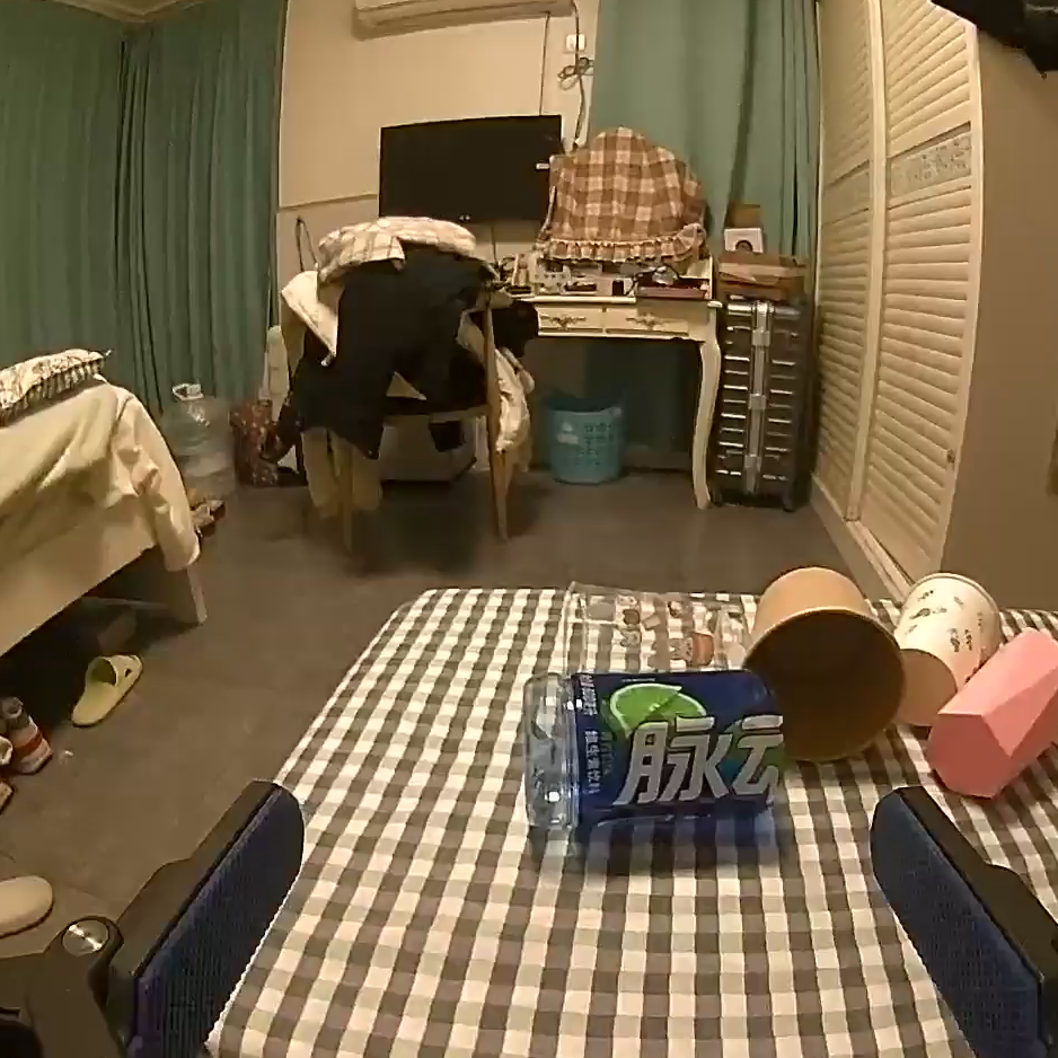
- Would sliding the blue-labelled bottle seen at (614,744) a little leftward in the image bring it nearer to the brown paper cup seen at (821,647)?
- No.
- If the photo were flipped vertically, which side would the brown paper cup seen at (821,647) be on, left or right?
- Right.
